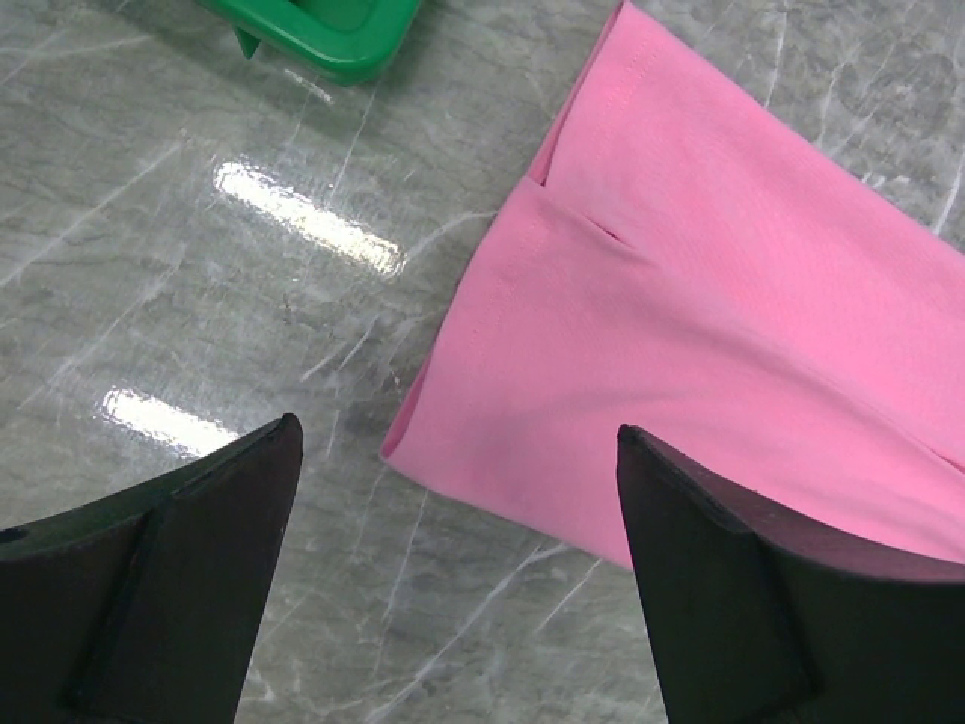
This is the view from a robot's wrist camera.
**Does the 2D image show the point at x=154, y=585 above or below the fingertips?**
Below

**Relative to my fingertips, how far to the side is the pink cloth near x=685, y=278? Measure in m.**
0.101 m right

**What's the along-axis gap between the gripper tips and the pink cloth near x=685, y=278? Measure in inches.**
Approximately 5.1 in

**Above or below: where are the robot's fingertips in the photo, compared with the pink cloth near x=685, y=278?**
Below

